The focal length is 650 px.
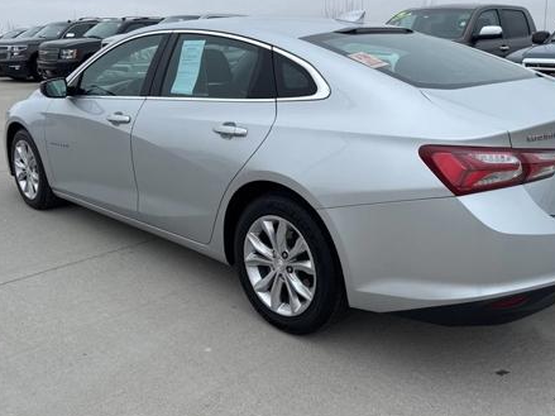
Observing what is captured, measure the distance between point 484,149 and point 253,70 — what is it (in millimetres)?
1382

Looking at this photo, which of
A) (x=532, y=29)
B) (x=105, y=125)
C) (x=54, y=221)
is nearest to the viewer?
(x=105, y=125)

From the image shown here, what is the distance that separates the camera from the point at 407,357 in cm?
315

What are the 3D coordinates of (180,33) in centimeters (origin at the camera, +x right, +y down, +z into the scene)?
(-60, -107, 400)

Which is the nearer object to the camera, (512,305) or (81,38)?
(512,305)

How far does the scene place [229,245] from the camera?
3.62 m

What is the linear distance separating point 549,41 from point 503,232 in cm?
635

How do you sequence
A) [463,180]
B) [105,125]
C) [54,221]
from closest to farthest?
[463,180] → [105,125] → [54,221]

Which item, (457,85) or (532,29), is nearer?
(457,85)

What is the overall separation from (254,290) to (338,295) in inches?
21.3

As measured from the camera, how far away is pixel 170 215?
12.7ft

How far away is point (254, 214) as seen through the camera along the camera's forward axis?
10.9 feet

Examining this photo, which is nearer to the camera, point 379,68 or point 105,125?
point 379,68

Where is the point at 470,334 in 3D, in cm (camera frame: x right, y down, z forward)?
(100, 65, 337)

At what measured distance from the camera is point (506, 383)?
2.91 meters

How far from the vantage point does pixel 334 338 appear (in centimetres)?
332

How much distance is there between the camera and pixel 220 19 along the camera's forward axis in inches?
160

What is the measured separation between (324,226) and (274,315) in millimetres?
623

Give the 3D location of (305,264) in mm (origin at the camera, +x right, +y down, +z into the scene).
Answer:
(133, 271, 3127)

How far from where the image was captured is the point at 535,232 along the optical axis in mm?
2575

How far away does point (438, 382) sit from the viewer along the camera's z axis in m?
2.93

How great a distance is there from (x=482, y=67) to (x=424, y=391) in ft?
5.81

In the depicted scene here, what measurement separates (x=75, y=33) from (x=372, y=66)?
16955 mm
